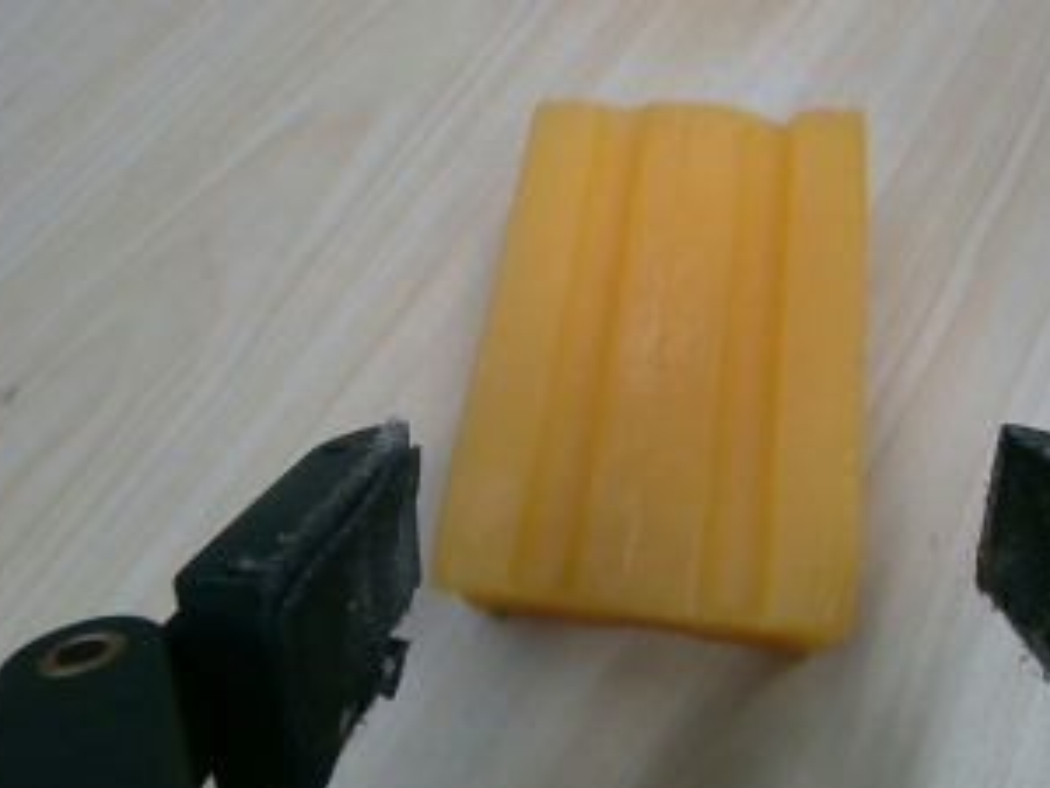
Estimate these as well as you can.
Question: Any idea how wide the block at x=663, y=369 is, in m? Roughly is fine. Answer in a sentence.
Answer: The span of the block at x=663, y=369 from edge to edge is 0.07 meters.

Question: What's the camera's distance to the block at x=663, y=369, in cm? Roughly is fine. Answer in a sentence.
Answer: The estimated depth of the block at x=663, y=369 from the camera is 14 centimeters.

